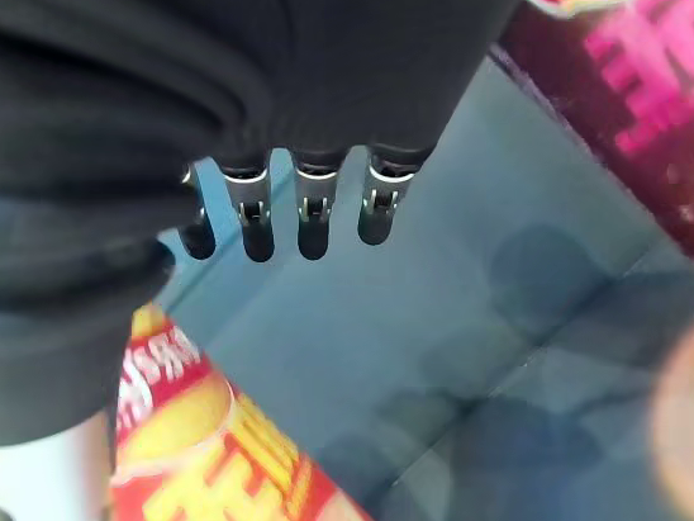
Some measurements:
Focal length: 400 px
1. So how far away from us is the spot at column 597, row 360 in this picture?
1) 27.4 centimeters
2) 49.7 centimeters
1) 27.4 centimeters
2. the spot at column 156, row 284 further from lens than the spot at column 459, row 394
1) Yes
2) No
2) No
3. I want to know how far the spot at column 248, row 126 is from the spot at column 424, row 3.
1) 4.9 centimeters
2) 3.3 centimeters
2) 3.3 centimeters
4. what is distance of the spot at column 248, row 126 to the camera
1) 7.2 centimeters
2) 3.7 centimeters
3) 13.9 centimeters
1) 7.2 centimeters
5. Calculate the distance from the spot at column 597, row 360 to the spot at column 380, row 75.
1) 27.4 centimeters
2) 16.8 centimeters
1) 27.4 centimeters
